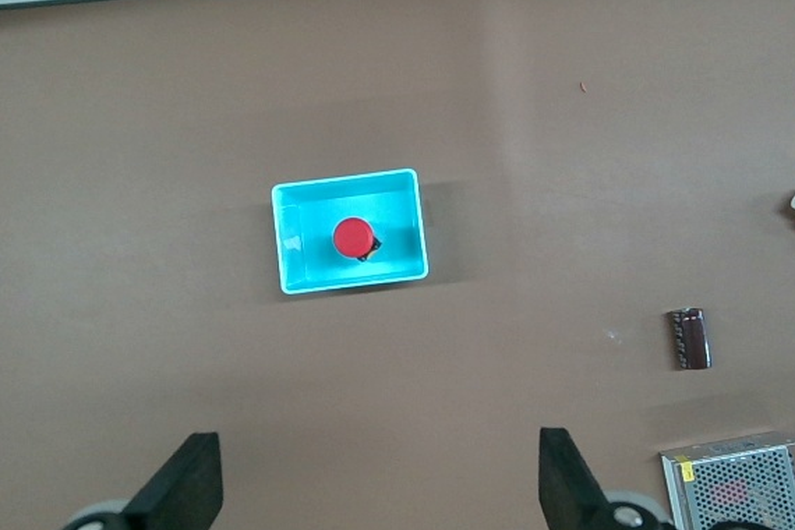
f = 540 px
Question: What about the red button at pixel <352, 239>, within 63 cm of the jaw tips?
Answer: Yes.

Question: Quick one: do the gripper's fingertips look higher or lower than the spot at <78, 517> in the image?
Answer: Higher.

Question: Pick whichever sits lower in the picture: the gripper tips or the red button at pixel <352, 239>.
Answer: The gripper tips.

